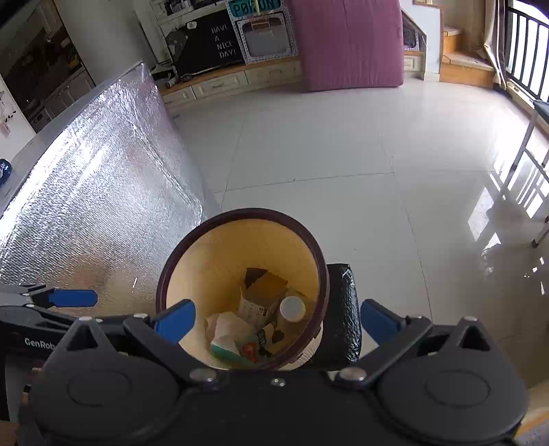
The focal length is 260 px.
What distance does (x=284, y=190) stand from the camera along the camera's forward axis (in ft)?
3.713

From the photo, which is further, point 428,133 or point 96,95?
point 428,133

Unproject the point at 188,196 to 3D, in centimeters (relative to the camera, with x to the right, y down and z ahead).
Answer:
(-22.3, -10.1, 58.9)

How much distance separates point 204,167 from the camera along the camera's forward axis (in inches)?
53.74

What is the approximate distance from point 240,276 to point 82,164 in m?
0.360

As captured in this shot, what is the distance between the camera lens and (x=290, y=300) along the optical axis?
0.340m

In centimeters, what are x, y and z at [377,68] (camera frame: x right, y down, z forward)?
(67.5, -118.0, 139.8)

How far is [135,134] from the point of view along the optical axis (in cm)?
41.7

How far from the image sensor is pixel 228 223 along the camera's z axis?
15.98 inches

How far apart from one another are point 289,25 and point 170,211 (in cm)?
169.6

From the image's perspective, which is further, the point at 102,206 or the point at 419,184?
the point at 419,184

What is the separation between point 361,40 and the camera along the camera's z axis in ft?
4.078

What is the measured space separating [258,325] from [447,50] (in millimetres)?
2446

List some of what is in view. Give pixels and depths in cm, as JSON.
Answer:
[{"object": "black crinkled bag", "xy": [342, 316], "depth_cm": 53.4}, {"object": "silver foil-faced panel", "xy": [103, 192], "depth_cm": 34.2}, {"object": "pink mattress", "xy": [346, 45], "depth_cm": 128.5}, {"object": "bottle", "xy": [292, 308], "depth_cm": 33.7}]

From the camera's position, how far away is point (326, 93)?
1.578 metres

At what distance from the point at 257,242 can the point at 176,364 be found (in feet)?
1.252

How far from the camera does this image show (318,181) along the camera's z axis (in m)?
1.120

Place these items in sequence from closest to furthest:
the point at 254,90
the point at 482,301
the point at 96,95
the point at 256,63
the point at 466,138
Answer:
the point at 96,95 → the point at 482,301 → the point at 466,138 → the point at 256,63 → the point at 254,90
